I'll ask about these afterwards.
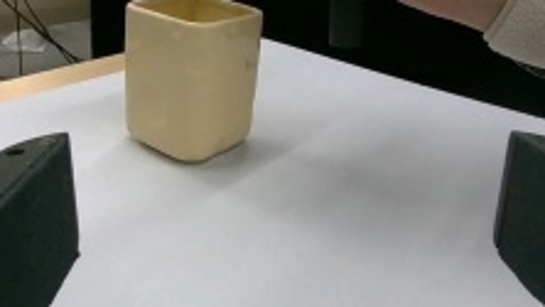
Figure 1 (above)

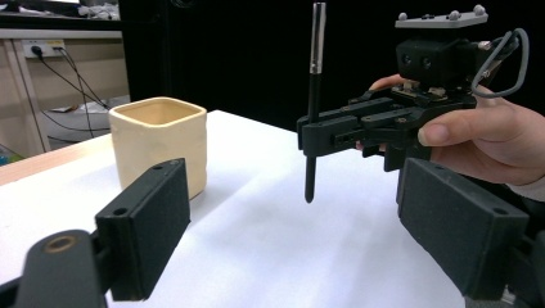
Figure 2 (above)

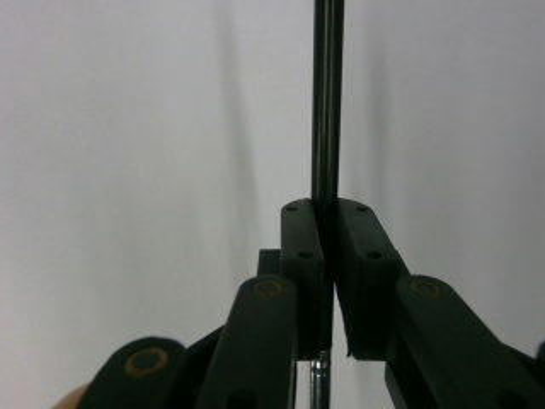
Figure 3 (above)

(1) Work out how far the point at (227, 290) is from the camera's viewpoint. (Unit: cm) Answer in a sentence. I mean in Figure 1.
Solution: Relative to the camera, the point at (227, 290) sits at a depth of 29.1cm.
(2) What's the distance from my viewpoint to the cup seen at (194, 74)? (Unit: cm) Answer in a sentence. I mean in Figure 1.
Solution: The depth at the cup seen at (194, 74) is 36.2cm.
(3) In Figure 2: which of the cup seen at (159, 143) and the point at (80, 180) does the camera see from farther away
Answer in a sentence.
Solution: Comparing the point at (80, 180) and the cup seen at (159, 143), the more distant object is the point at (80, 180).
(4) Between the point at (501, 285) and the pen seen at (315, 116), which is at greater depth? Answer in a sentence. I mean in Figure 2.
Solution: When the point at (501, 285) and the pen seen at (315, 116) are compared by camera distance, the farther is the pen seen at (315, 116).
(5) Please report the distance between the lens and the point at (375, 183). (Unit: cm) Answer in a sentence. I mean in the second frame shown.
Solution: As far as I can tell, the point at (375, 183) is 43.5cm from the camera.
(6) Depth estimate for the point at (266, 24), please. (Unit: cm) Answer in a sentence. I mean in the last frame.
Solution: The distance from the camera to the point at (266, 24) is 15.6cm.
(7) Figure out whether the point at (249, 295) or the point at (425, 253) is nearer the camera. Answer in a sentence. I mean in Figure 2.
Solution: From the camera's viewpoint, the closer of the point at (425, 253) and the point at (249, 295) is the point at (249, 295).
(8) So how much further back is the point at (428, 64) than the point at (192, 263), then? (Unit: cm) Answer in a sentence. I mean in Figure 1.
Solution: Compared with the point at (192, 263), the point at (428, 64) is farther from the lens by 77.8cm.
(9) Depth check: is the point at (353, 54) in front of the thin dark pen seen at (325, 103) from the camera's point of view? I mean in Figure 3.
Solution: No.
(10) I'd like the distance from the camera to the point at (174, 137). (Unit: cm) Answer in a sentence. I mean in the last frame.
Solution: The estimated depth of the point at (174, 137) from the camera is 17.1cm.
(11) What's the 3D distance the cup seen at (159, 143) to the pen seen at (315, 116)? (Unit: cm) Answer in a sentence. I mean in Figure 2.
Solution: The estimated distance from the pen seen at (315, 116) to the cup seen at (159, 143) is 16.2cm.
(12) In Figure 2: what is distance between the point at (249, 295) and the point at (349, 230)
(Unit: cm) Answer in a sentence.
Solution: The estimated distance from the point at (349, 230) to the point at (249, 295) is 14.5cm.
